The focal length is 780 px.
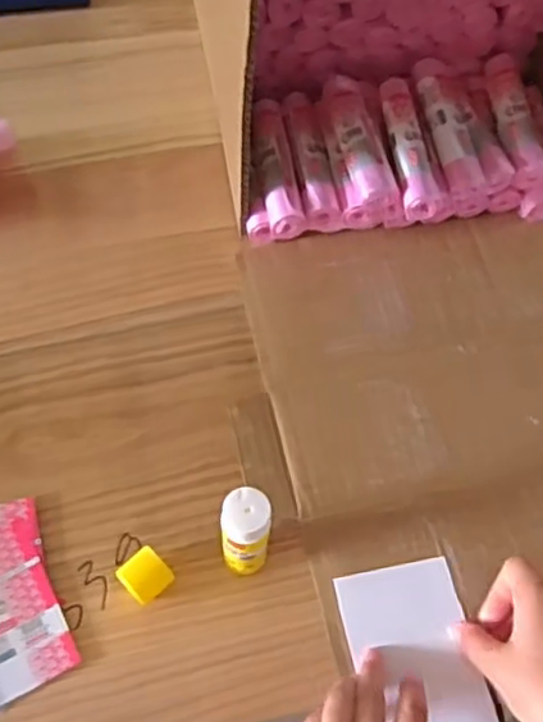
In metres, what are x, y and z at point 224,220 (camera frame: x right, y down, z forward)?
(-0.042, -0.124, 0.707)

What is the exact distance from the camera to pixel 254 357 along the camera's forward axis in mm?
612

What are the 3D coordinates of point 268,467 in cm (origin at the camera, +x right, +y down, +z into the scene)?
(-0.3, 7.9, 56.7)

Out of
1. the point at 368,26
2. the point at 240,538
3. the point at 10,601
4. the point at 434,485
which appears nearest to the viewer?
the point at 240,538

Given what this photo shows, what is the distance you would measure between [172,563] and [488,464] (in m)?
0.24

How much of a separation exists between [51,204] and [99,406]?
203 mm

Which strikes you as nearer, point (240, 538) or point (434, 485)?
point (240, 538)

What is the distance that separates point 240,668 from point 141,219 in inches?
15.34

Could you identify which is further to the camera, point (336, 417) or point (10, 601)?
point (336, 417)

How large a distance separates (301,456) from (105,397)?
0.16 metres

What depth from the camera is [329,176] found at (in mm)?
635

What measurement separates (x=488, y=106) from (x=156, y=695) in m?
0.55

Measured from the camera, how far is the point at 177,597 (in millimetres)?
524

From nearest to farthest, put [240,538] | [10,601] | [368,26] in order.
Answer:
1. [240,538]
2. [10,601]
3. [368,26]

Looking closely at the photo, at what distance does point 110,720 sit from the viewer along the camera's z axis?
0.50 m

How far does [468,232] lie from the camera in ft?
2.22

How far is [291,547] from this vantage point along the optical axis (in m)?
0.54

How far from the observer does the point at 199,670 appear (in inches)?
20.10

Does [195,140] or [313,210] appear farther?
[195,140]

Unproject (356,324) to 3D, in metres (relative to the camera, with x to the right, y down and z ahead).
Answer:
(0.067, -0.028, 0.623)

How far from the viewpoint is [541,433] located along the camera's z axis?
59.5 centimetres

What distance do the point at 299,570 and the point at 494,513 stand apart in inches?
5.85

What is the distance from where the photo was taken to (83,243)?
26.77 inches
